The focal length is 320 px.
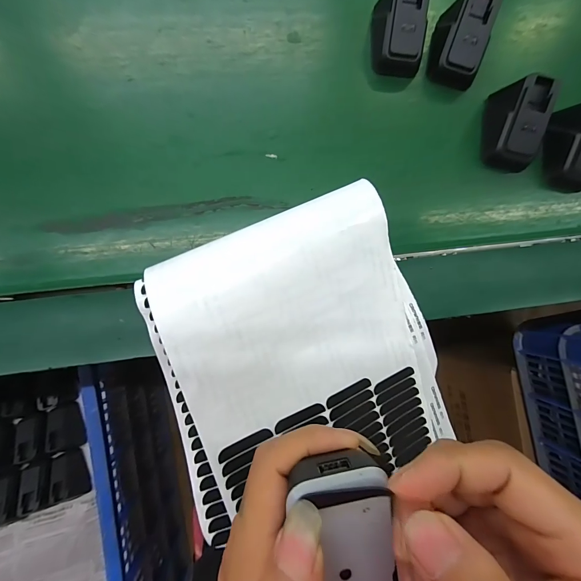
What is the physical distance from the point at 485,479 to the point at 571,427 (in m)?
0.571

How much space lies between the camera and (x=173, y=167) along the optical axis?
0.834 ft

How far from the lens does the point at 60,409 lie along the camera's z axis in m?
0.505

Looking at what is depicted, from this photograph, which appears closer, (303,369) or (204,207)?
(303,369)

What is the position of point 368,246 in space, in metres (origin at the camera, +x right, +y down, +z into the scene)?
(0.055, -0.032, 0.222)

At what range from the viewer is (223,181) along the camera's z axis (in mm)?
255

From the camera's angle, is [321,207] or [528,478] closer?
[528,478]

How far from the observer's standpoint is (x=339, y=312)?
0.737 ft

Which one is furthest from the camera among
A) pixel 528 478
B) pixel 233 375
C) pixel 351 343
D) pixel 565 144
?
pixel 565 144

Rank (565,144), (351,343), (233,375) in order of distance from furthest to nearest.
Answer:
1. (565,144)
2. (351,343)
3. (233,375)

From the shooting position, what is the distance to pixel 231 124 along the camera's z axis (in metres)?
0.260

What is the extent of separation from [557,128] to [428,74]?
121 millimetres

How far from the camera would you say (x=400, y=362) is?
247 mm

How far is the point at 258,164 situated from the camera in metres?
0.258

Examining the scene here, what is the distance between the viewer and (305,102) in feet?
0.868

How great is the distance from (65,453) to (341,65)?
643mm

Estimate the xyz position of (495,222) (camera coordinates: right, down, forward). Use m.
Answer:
(0.176, -0.059, 0.266)

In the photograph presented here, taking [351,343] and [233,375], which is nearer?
[233,375]

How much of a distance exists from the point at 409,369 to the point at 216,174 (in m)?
0.220

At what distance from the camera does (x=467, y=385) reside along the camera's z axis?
0.733 meters

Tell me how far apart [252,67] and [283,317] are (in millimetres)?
219

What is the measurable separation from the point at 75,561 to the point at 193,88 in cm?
67.5

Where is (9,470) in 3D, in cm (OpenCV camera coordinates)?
(-41.9, 26.7, 49.4)
